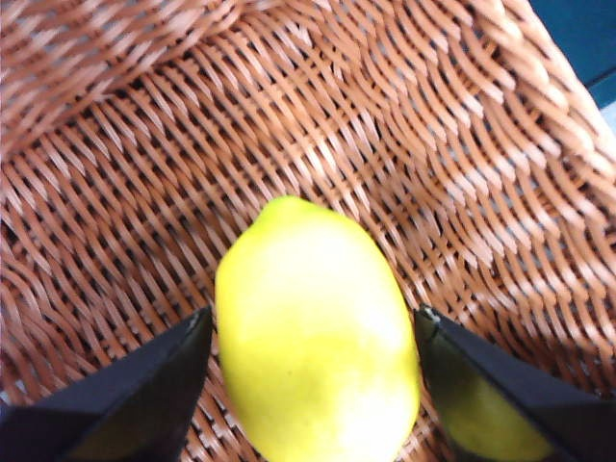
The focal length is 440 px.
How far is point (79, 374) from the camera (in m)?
0.154
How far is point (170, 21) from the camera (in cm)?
15.5
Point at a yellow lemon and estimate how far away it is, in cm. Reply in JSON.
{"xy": [314, 376], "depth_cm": 10.8}
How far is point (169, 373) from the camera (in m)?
0.099
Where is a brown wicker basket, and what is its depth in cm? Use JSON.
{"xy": [433, 144], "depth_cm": 15.2}
